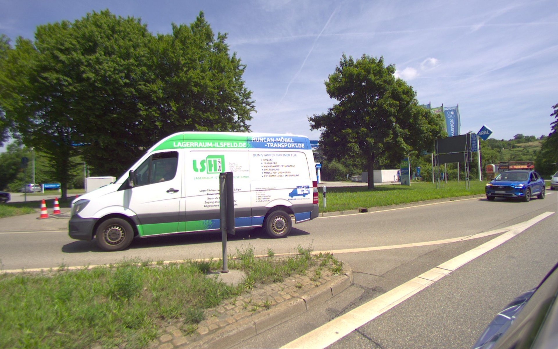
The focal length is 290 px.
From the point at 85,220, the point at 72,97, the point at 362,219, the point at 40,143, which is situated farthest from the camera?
the point at 40,143

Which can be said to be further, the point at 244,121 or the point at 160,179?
the point at 244,121

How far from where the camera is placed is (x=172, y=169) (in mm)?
6697

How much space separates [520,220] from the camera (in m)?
9.17

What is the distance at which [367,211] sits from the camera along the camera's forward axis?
12.8 metres

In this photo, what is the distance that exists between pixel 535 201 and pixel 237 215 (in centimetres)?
1624

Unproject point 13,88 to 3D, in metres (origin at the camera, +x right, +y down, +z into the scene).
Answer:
(-14.86, -4.49, 16.35)

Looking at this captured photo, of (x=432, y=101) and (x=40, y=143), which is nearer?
(x=40, y=143)

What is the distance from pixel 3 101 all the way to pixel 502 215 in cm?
2377

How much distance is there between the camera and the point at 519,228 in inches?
315

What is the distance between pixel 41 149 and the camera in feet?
69.8

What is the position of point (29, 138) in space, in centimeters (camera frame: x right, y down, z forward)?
(-1785, -229, 2096)

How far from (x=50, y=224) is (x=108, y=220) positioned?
6.04m

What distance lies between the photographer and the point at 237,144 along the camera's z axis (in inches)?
280

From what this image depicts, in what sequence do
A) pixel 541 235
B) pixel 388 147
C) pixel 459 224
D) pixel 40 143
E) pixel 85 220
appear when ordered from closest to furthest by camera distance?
pixel 85 220, pixel 541 235, pixel 459 224, pixel 40 143, pixel 388 147

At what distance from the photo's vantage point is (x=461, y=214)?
1083 cm

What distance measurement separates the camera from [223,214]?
6.70 m

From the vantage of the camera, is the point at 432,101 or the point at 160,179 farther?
the point at 432,101

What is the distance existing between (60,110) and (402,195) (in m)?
20.1

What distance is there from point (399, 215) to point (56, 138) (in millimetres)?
20038

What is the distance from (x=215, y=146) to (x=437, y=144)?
75.2 feet

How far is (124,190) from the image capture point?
20.0 ft

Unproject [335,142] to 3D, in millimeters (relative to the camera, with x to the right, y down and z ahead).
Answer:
(5105, -2304, 24532)
